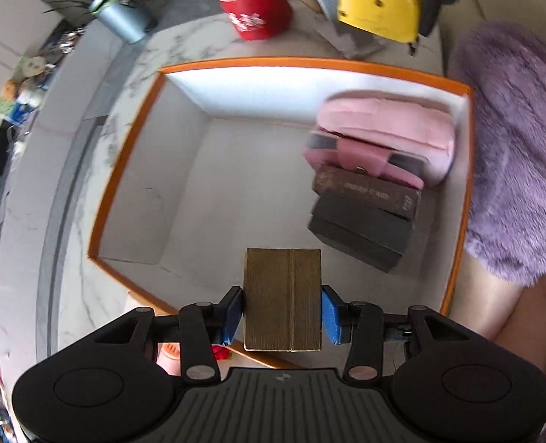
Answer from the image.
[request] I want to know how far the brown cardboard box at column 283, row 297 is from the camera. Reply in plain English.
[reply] Around 0.134 metres.
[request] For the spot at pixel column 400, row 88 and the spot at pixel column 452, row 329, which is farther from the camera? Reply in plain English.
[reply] The spot at pixel column 400, row 88 is further away.
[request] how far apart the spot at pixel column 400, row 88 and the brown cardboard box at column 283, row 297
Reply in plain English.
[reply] It's about 0.167 metres.
